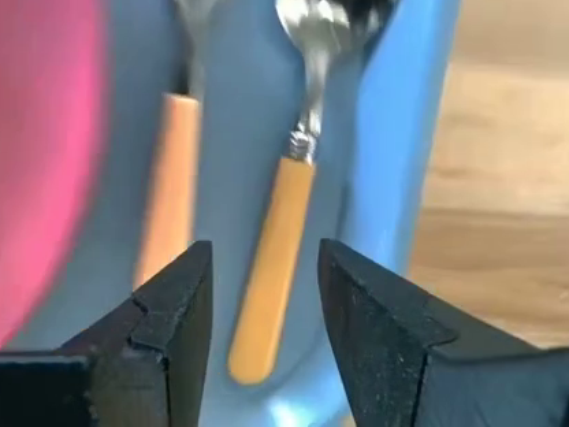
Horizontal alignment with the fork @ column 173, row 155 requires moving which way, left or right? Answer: That's left.
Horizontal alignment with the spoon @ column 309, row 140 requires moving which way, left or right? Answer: That's right.
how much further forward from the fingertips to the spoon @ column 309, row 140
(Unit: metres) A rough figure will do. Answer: Estimated 0.06 metres.
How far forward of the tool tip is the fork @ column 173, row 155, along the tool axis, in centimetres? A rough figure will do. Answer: I'd say 5 centimetres.
